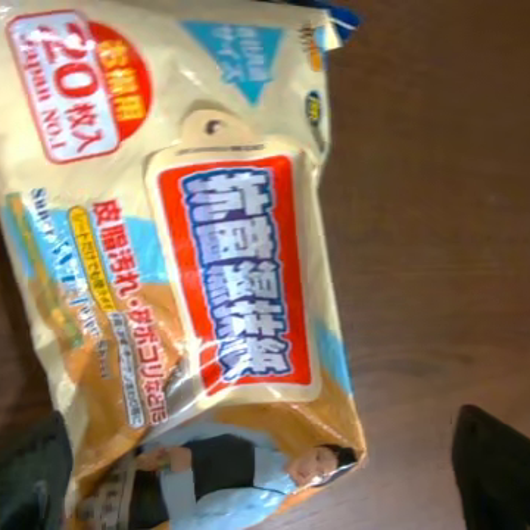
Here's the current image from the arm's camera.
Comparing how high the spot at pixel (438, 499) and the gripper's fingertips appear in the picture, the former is lower.
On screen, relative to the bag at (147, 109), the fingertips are lower.
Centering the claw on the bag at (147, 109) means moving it 34 mm left and 52 mm up.
